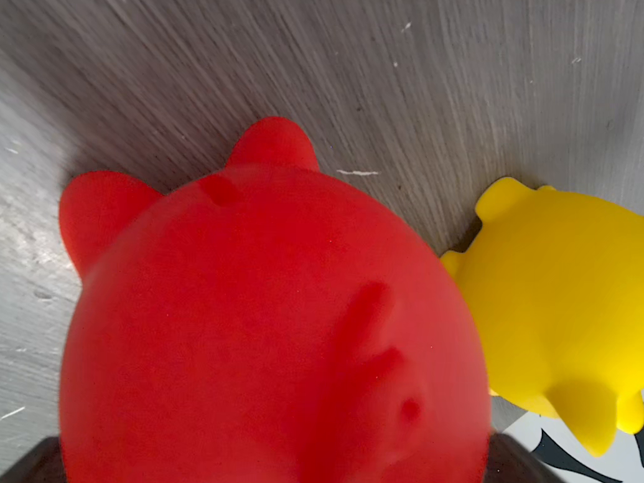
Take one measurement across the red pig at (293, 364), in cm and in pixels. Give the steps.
Real span ≈ 8.7 cm
Edge pixels: (61, 365), (483, 364)
Apparent span = √((483 - 61)² + (365 - 364)²) = 422 px
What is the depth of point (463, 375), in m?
0.085
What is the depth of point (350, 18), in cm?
13.6
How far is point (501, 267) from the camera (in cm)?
21.3
